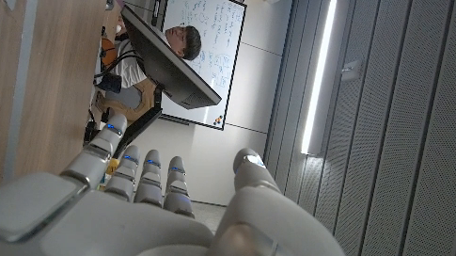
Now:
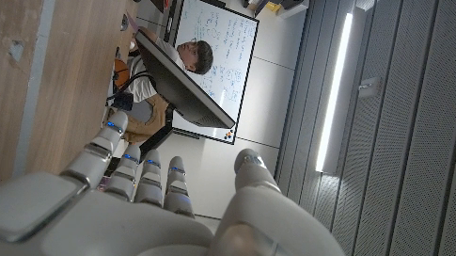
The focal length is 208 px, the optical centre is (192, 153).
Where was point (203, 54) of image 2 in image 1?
[191, 39]
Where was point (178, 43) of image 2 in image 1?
[165, 28]
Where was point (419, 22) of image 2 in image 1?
[398, 5]
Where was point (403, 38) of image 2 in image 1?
[383, 21]
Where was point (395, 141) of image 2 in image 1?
[374, 121]
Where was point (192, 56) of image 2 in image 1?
[180, 41]
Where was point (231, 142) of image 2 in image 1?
[221, 128]
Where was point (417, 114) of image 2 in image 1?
[394, 94]
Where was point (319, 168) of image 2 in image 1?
[304, 151]
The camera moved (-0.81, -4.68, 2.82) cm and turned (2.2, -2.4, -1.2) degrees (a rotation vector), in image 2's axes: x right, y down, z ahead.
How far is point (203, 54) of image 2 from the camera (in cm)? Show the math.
Match in image 1: (191, 39)
Lens distortion: small, but non-square pixels can throw off triangulation
Depth ≈ 151.9 cm
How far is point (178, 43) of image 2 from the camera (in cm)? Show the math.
Match in image 1: (165, 28)
Lens distortion: small, but non-square pixels can throw off triangulation
Depth ≈ 196.2 cm
